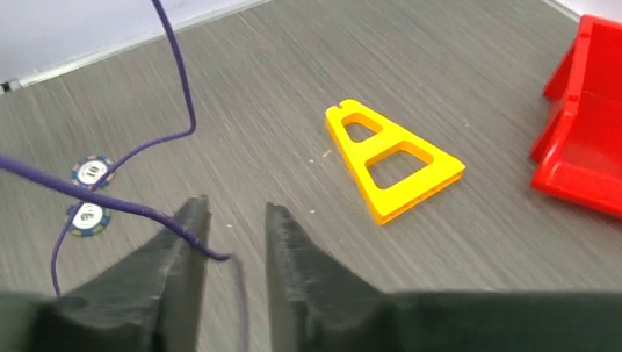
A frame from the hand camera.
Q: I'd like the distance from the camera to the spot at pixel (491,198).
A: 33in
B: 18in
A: B: 18in
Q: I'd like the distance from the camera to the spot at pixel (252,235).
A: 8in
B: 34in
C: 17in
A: C: 17in
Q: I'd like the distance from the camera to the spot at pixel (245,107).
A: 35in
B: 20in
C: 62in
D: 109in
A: B: 20in
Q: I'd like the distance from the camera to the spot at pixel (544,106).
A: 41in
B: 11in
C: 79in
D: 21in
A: D: 21in
